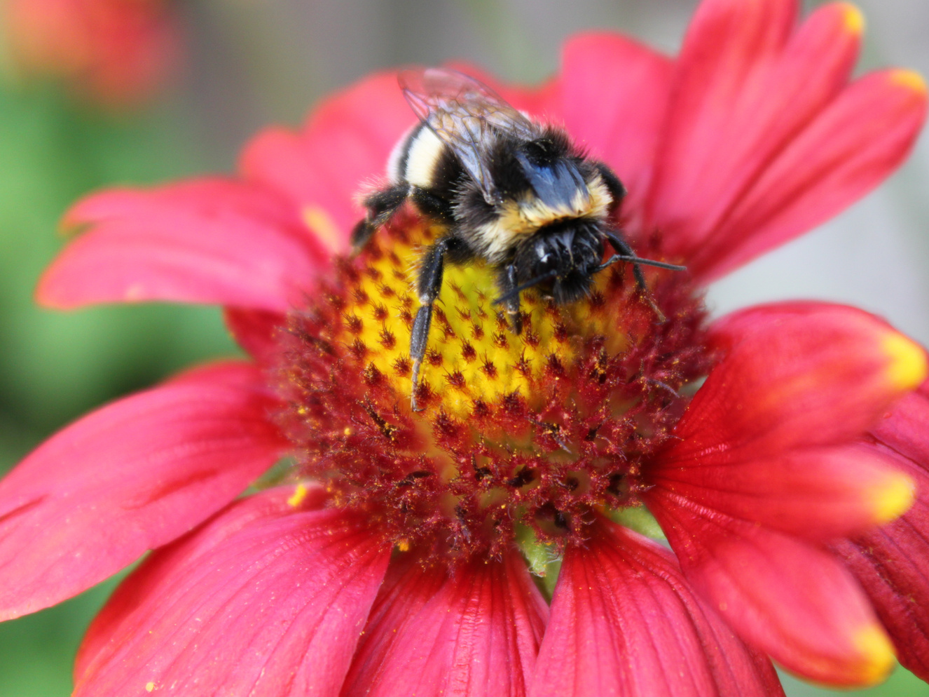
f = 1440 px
<question>How far away does the bumblebee near (x=497, y=198) sit from the point where this was shot, in centimeters? Roughly is fine.</question>
<answer>8 centimeters.</answer>
